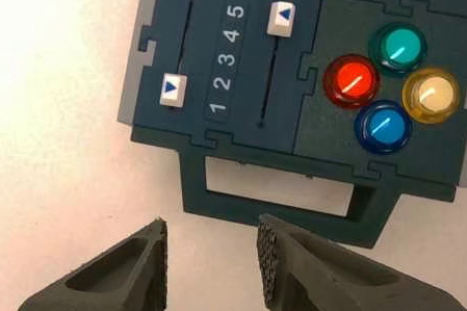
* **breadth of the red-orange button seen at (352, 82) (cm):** 3.2
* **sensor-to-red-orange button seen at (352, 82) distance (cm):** 26.6
